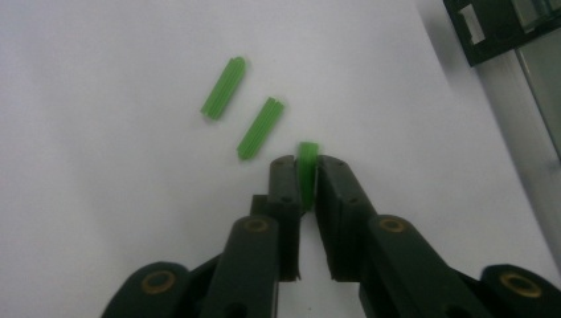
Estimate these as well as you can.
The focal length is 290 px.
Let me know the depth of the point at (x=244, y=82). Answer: 11.1 cm.
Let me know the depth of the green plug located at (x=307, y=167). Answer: 9.6 cm.
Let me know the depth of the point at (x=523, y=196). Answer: 10.7 cm.
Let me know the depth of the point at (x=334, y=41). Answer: 10.9 cm.
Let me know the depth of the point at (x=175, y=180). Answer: 11.3 cm.
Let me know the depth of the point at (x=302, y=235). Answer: 10.8 cm.
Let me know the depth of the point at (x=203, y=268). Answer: It's about 6.3 cm away.
